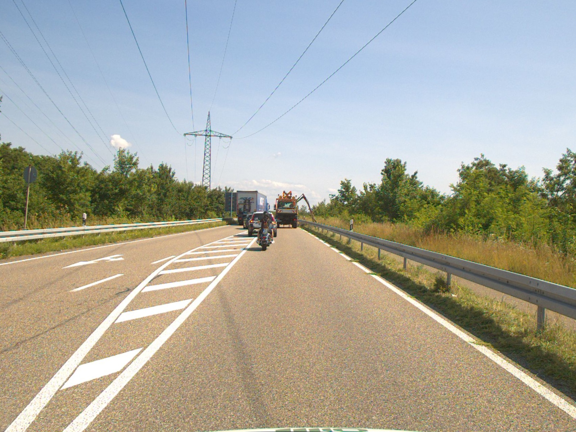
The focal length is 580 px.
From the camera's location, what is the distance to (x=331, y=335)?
23.9 feet

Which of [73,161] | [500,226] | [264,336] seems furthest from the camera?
[73,161]

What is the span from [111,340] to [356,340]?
115 inches

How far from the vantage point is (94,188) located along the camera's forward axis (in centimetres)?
4621

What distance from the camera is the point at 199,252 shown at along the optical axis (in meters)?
21.7

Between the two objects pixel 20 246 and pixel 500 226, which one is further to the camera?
pixel 500 226

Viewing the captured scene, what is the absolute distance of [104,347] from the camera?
653 centimetres

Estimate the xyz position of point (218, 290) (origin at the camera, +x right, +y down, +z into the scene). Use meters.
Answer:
(-1.36, 1.39, 11.40)

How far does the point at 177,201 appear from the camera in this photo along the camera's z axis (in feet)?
243

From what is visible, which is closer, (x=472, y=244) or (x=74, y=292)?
(x=74, y=292)

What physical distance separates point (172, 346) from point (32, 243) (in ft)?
50.0

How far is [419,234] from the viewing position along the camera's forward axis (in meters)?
26.0

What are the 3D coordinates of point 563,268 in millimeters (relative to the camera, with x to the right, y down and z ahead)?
(6174, 1128, 13018)

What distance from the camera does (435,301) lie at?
1014 cm

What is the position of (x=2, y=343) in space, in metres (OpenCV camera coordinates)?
(-3.29, 1.41, 6.73)

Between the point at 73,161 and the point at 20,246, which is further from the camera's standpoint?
the point at 73,161

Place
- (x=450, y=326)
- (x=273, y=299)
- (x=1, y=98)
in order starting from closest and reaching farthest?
(x=450, y=326) → (x=273, y=299) → (x=1, y=98)

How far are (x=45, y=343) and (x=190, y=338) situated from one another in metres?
1.67

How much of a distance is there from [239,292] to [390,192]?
174ft

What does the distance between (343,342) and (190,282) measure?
247 inches

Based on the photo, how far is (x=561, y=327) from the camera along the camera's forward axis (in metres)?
8.07

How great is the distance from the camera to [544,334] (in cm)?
700

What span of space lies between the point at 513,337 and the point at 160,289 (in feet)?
22.2
